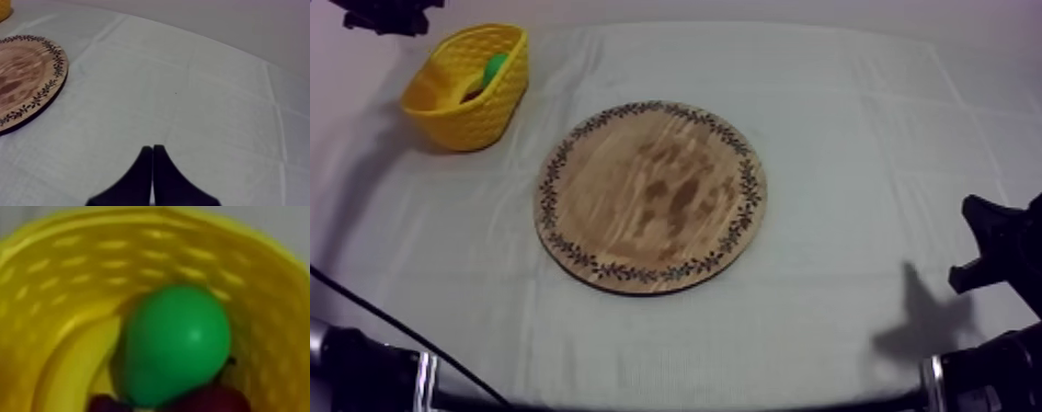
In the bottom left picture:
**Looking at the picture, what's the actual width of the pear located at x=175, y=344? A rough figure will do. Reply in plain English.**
About 8 cm across.

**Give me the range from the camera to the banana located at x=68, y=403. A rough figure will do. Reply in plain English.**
33 cm.

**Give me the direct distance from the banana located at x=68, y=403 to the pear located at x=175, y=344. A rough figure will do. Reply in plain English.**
Estimated: 8 cm.

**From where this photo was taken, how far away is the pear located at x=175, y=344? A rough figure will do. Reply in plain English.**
It's roughly 31 cm from the lens.

